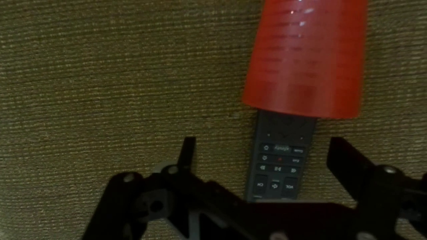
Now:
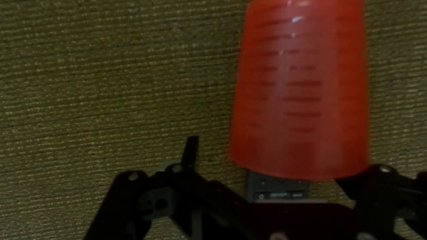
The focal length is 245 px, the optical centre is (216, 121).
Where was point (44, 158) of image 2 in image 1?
[93, 106]
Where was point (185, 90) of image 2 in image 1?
[213, 51]
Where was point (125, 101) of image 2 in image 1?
[162, 59]
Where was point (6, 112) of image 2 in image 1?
[66, 65]
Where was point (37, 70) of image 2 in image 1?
[94, 29]
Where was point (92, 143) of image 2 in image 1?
[133, 95]
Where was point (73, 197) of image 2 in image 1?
[114, 142]
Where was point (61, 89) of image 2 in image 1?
[111, 47]
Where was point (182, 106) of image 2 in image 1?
[209, 65]
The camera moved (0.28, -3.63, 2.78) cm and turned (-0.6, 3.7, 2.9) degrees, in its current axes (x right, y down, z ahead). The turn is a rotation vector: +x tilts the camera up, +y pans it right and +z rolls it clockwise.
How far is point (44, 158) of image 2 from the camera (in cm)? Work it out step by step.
Same point in image 1: (93, 106)
Lens distortion: small
With the camera's turn undone = (93, 106) rotated by (0.6, -3.7, -2.9) degrees = (72, 110)
Shift in y = 110 - 158 = -48 px
Pixels from centre = 110 - 121 = -11 px
Depth = (focal length * move down - pixels from centre * move ahead) / shift = (245 * (-3.63) - (-11) * 2.78) / (-48) = (-889.35 - (-30.58)) / (-48) = -858.77 / (-48) = 17.9 cm
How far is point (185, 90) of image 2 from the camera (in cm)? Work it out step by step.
Same point in image 1: (213, 51)
Lens distortion: small
With the camera's turn undone = (213, 51) rotated by (0.6, -3.7, -2.9) degrees = (193, 49)
Shift in y = 49 - 90 = -41 px
Pixels from centre = 49 - 121 = -72 px
Depth = (focal length * move down - pixels from centre * move ahead) / shift = (245 * (-3.63) - (-72) * 2.78) / (-41) = (-889.35 - (-200.16)) / (-41) = -689.19 / (-41) = 16.8 cm
